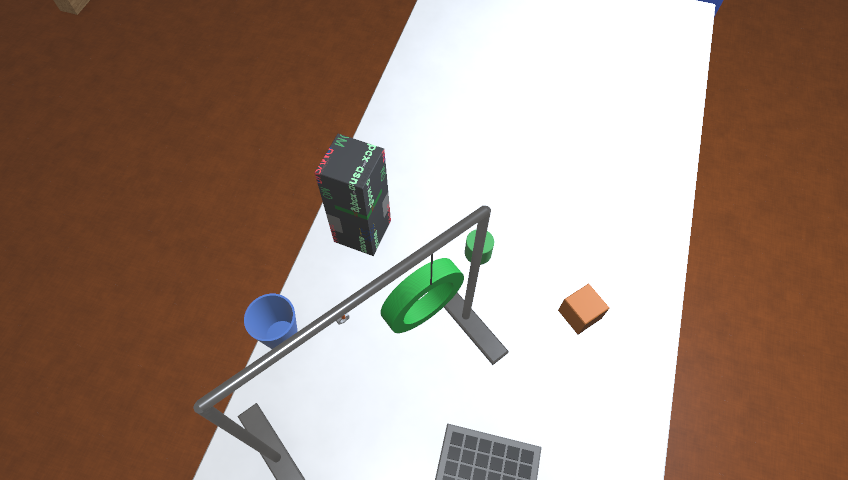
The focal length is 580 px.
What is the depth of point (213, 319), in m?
1.72
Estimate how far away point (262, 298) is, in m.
0.81
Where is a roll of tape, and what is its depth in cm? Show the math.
Location: (418, 288)
Opposite edges: (387, 322), (456, 267)
Size in the image = √((456 − 387)² + (322 − 267)²) = 88 px
True size ≈ 10.4 cm
Distance = focal length × true size / size in the image = 580 × 10.4 / 88 = 68.5 cm
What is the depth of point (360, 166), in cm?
77.4
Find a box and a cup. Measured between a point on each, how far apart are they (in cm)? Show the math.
Box: pixel (355, 193), depth ≈ 77.6 cm
Cup: pixel (271, 319), depth ≈ 86.0 cm
Difference in the image plane ≈ 22.4 cm
Depth difference = 86.0 − 77.6 = 8.4 cm
Total distance = √(difference in the image plane² + depth difference²) = √(22.4² + 8.4²) = 23.9 cm
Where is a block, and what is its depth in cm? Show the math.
Location: (583, 308)
Opposite edges: (567, 321), (599, 296)
Size in the image = √((599 − 567)² + (321 − 296)²) = 41 px
True size ≈ 6.0 cm
Distance = focal length × true size / size in the image = 580 × 6.0 / 41 = 84.9 cm
